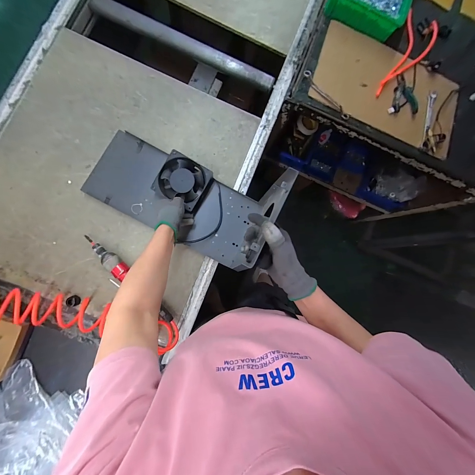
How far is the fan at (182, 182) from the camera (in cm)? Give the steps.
Edge pixels: (160, 169), (205, 195)
Actual size across the line of sight ≈ 13.8 cm
Size in the image = √((205 - 160)² + (195 - 169)²) = 52 px
Focal length ≈ 230 px
Distance from the camera = focal length × actual size / size in the image = 230 × 13.8 / 52 = 61.0 cm
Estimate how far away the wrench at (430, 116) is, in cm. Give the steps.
Edge pixels: (433, 91), (427, 145)
Actual size across the line of sight ≈ 17.1 cm
Size in the image = √((433 - 427)² + (145 - 91)²) = 54 px
Distance from the camera = focal length × actual size / size in the image = 230 × 17.1 / 54 = 72.8 cm
